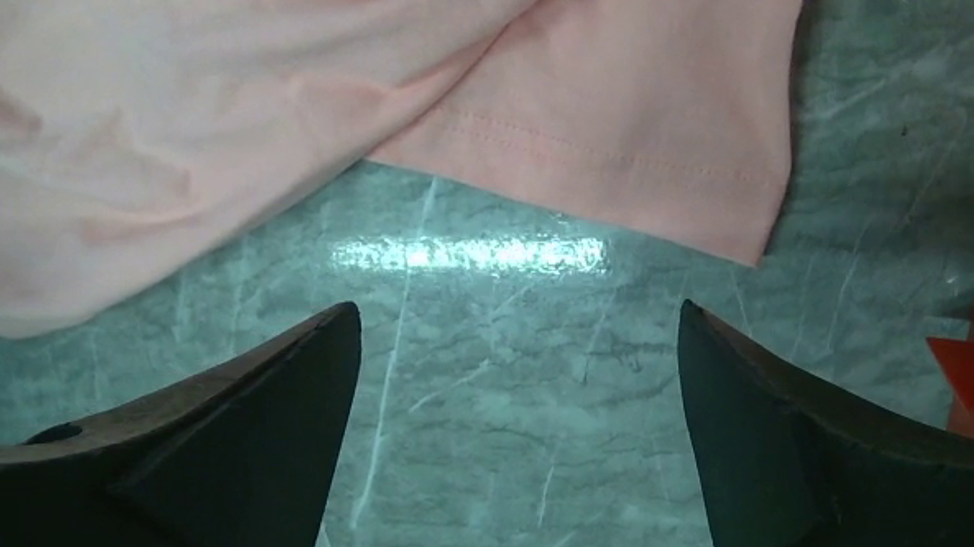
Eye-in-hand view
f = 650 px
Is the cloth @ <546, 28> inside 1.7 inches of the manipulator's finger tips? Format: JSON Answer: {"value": false}
